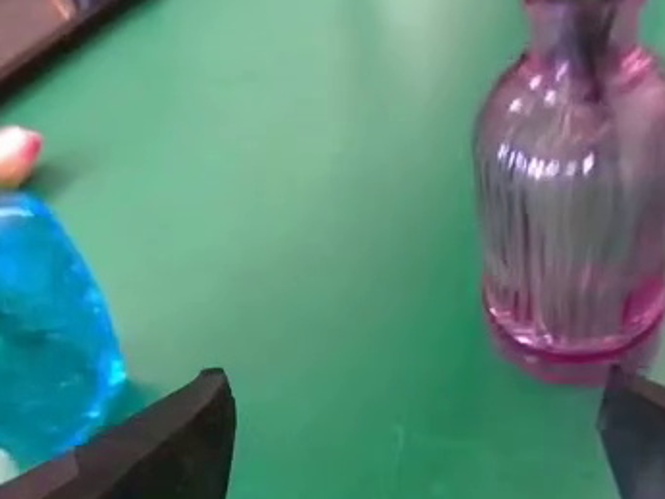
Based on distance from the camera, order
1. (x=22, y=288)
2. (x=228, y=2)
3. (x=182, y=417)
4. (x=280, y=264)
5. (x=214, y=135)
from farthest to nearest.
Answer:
(x=228, y=2) → (x=214, y=135) → (x=280, y=264) → (x=22, y=288) → (x=182, y=417)

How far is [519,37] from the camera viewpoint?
0.39 meters

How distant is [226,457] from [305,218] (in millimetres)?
220

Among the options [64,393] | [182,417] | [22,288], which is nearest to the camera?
[182,417]

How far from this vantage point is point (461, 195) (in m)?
0.30

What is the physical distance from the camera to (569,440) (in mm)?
198

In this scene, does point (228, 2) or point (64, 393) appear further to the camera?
point (228, 2)

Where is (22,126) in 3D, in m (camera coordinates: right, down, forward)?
(-0.222, -0.088, 0.464)

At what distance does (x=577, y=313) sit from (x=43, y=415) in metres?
0.18

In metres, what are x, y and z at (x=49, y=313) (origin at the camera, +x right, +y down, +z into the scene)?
(-0.094, 0.022, 0.212)

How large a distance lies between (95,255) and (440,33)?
258 mm

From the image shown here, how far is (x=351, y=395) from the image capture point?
9.09 inches

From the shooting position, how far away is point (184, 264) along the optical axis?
30.9 cm

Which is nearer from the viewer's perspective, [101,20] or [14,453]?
[14,453]

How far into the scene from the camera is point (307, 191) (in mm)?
329

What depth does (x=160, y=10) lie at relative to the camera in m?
0.56

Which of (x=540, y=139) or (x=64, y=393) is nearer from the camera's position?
(x=540, y=139)

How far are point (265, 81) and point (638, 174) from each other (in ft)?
1.02

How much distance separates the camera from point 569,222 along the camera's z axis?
0.538 feet

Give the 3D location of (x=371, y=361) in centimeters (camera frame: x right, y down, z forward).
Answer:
(1.5, 4.3, 24.0)

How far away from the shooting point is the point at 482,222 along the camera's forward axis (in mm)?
191

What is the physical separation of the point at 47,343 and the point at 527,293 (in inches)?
6.27

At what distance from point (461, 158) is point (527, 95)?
15.8 cm
